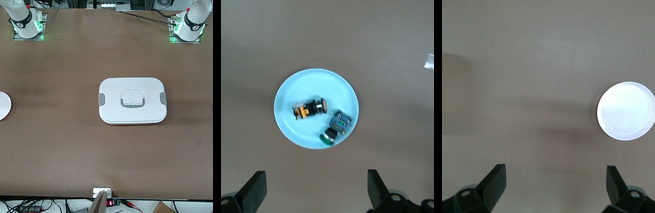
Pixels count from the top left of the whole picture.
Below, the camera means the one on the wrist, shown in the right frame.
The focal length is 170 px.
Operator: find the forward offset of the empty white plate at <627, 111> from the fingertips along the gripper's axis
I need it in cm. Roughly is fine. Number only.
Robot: 38
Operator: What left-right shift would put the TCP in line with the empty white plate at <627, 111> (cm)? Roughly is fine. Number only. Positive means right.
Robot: +20
